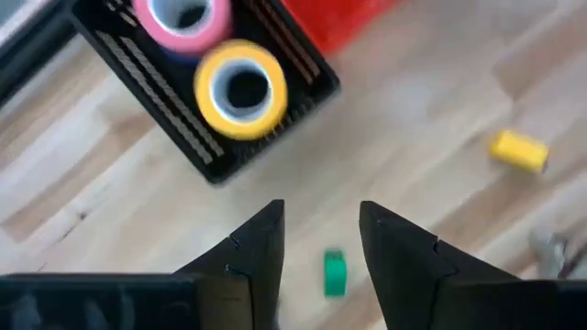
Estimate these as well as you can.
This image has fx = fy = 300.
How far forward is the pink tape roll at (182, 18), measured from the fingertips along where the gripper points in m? 0.161
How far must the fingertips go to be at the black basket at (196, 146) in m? 0.136
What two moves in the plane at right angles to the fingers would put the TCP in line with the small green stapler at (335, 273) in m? 0.023 right and 0.114 down
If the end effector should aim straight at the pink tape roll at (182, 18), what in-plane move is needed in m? 0.100 left and 0.087 up
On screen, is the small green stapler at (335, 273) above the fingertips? no
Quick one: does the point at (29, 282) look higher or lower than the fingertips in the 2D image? lower
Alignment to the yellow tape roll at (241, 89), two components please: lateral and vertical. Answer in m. 0.052 left and 0.034 up
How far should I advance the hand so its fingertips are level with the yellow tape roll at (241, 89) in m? 0.140
